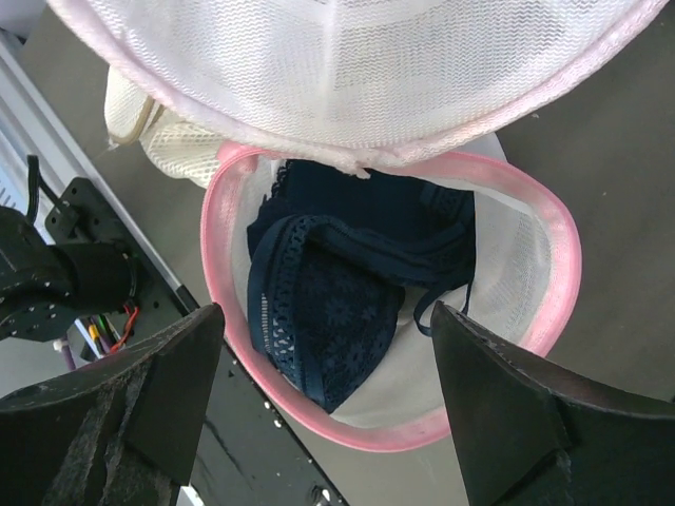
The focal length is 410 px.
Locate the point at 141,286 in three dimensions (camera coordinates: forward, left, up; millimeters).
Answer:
(369, 175, -27)

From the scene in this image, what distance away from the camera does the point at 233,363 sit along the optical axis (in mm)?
348

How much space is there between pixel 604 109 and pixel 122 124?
325 millimetres

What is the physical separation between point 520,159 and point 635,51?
84 millimetres

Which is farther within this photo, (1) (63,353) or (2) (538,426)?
(1) (63,353)

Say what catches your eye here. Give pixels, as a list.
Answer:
- unzipped laundry bag (517,264)
- navy lace bra (348,264)

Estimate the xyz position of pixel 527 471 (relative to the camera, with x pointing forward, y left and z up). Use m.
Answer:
(0.077, -0.036, -0.041)

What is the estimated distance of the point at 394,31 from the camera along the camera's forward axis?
0.103 metres

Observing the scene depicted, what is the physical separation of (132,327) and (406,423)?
0.918 feet

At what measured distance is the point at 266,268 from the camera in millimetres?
175

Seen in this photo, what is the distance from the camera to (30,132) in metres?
0.414

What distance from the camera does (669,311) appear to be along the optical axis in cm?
24.1

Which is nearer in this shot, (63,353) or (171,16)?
(171,16)

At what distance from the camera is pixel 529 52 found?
0.102m

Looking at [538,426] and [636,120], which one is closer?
[538,426]

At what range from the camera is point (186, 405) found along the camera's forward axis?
110 mm

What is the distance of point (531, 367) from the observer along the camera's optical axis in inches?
3.52
